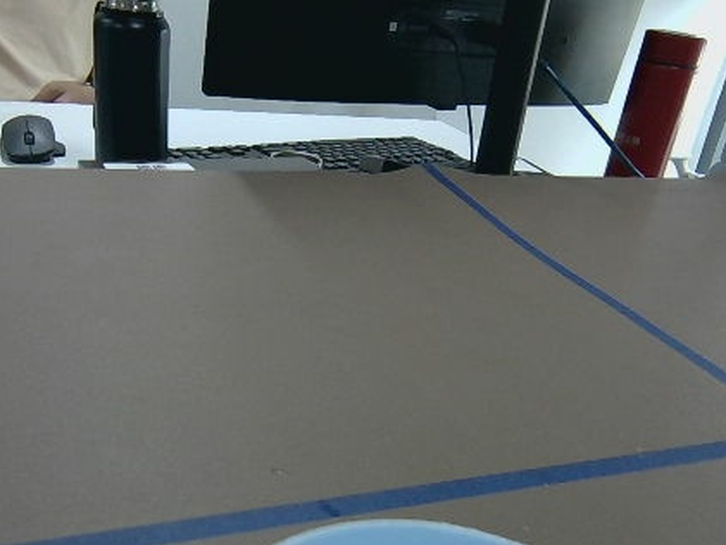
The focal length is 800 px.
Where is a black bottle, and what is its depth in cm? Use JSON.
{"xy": [128, 26], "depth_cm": 71.8}
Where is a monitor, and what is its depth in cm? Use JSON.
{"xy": [400, 31], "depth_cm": 75.0}
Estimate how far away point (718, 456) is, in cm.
33.8
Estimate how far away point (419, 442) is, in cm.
32.0
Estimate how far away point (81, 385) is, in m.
0.33
